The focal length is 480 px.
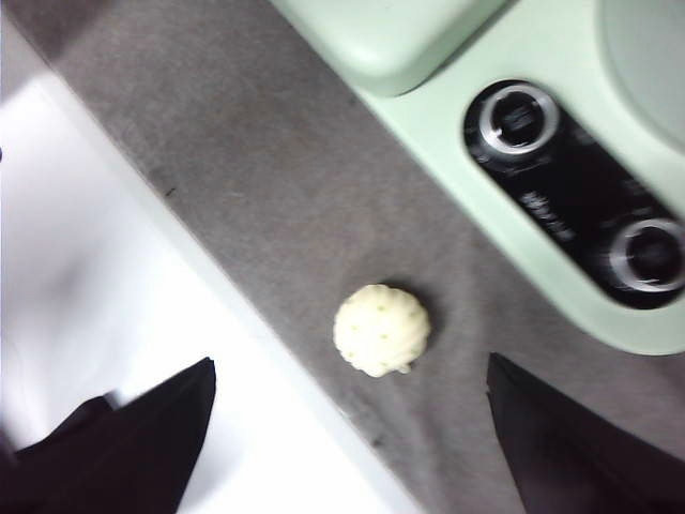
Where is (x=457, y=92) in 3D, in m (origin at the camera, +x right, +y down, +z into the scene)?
(0.054, -0.084, 0.248)

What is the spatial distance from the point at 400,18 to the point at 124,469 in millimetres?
211

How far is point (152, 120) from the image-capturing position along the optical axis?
0.34 m

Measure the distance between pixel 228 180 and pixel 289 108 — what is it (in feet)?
0.21

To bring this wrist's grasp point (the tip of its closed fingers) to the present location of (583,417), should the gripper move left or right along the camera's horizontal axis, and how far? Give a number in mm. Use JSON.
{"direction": "right", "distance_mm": 41}

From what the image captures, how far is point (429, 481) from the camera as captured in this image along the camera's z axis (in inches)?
11.86

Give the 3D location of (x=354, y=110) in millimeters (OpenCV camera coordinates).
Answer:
(2, -94, 315)

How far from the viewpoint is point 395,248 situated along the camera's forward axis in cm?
30.9

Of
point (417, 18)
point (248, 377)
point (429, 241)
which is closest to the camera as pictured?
point (417, 18)

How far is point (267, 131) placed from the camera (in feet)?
1.07

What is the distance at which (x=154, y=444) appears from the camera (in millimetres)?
91

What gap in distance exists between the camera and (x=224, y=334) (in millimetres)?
330

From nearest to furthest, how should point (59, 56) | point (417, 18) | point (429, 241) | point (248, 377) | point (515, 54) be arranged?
point (417, 18), point (515, 54), point (429, 241), point (248, 377), point (59, 56)

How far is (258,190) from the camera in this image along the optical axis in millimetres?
327

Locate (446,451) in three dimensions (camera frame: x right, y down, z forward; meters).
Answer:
(0.059, 0.121, 0.300)

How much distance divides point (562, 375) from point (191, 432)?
0.802ft

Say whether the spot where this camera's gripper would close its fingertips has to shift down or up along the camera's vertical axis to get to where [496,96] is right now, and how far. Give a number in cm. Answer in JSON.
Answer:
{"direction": "up", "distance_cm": 10.4}

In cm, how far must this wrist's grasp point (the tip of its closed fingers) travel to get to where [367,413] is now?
20.1

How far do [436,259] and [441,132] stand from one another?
8.6 centimetres

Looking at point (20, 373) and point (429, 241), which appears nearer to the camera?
point (429, 241)

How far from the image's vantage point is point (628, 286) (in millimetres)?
221

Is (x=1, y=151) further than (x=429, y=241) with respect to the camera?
Yes

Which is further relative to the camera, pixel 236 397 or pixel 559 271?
pixel 236 397

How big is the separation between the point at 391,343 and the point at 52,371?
0.25 metres

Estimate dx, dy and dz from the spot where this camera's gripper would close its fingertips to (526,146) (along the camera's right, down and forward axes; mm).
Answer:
(80, -80, 101)

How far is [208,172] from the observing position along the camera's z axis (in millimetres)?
334

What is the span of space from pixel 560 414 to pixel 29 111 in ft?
1.35
